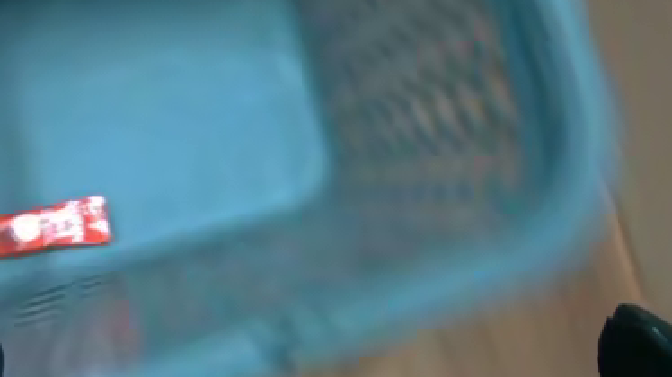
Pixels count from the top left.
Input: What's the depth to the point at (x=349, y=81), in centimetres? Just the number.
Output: 42.5
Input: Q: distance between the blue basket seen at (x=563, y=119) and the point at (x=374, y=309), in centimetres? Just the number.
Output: 12.7
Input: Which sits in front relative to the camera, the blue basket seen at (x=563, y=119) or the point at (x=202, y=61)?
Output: blue basket seen at (x=563, y=119)
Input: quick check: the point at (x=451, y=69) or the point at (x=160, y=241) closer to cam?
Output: point at (x=451, y=69)
